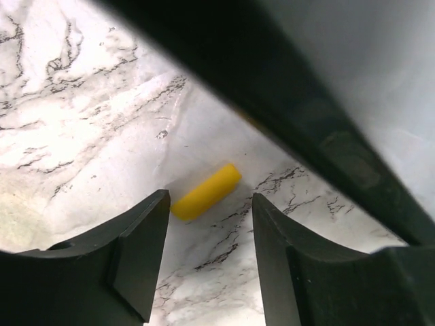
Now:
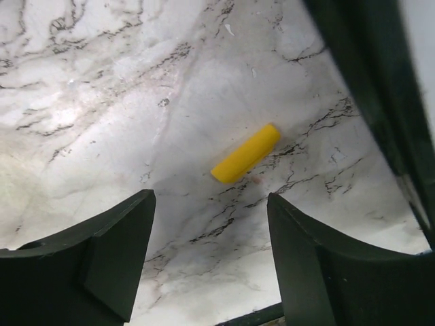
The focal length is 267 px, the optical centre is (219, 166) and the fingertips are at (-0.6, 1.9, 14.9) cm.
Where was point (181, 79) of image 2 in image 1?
[178, 110]
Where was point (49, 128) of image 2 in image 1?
[49, 165]
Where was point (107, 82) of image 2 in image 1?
[105, 117]
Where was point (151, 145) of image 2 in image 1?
[152, 177]
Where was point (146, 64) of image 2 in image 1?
[143, 97]
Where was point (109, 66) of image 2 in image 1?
[106, 102]
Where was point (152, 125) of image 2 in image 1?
[152, 157]
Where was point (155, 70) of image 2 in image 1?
[152, 103]
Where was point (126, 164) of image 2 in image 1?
[127, 196]
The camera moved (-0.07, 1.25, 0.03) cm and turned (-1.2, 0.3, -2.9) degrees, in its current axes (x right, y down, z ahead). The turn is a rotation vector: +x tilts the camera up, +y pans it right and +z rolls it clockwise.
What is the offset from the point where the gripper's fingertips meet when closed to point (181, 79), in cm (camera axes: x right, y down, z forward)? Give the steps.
Match in image 1: (178, 110)
Lens distortion: small
Without the rotation = (178, 110) rotated by (1.2, -0.3, 2.9) degrees = (179, 102)
Parallax in y = 102 - 79 = 23 px
Pixels from centre = 102 - 166 = -64 px
Depth = (focal length * move down - pixels from centre * move ahead) / parallax = (267 * 1.25 - (-64) * 0.03) / 23 = (333.75 - (-1.92)) / 23 = 335.67 / 23 = 14.6 cm
Right of the camera = (x - centre x) * depth / focal length = (181 - 219) * 14.6 / 267 = -2.1 cm
Down from the camera = (y - centre y) * depth / focal length = (79 - 166) * 14.6 / 267 = -4.8 cm
From the fingertips = (right, down, depth) - fingertips = (-2.1, -4.8, 14.6) - (-0.6, 1.9, 14.9) = (-1.5, -6.7, -0.3) cm
Would the fingertips close on that exact spot? no
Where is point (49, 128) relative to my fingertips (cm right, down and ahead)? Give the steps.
Match in image 1: (49, 165)
Lens distortion: small
Without the rotation = (49, 165) rotated by (1.2, -0.3, 2.9) degrees = (47, 151)
Parallax in y = 151 - 128 = 23 px
Pixels from centre = 151 - 166 = -15 px
Depth = (focal length * move down - pixels from centre * move ahead) / parallax = (267 * 1.25 - (-15) * 0.03) / 23 = (333.75 - (-0.45)) / 23 = 334.2 / 23 = 14.5 cm
Right of the camera ≈ -9.4 cm
Down from the camera ≈ -2.1 cm
From the fingertips = (right, down, depth) - fingertips = (-9.4, -2.1, 14.5) - (-0.6, 1.9, 14.9) = (-8.8, -4.0, -0.4) cm
Would the fingertips close on that exact spot? no
